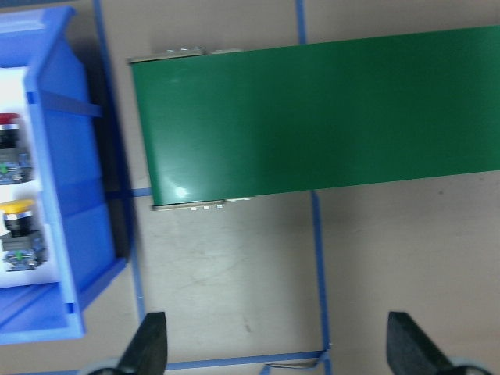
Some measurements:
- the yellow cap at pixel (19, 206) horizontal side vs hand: Left
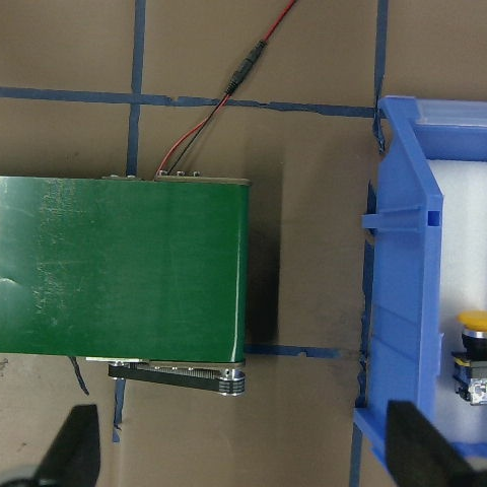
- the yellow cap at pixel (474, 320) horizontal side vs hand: Right
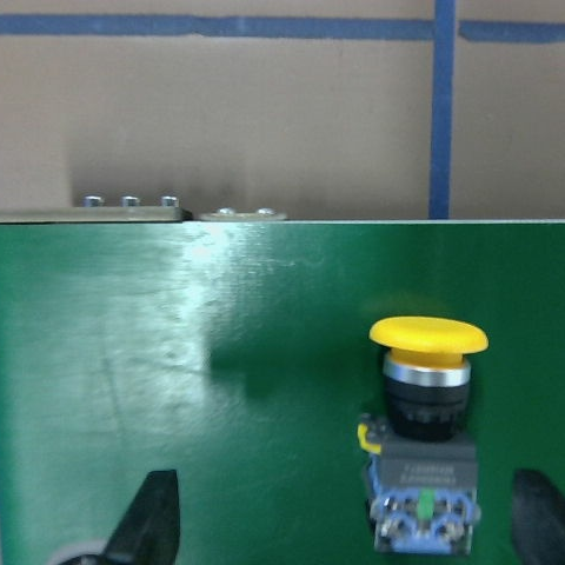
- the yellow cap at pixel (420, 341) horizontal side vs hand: Right
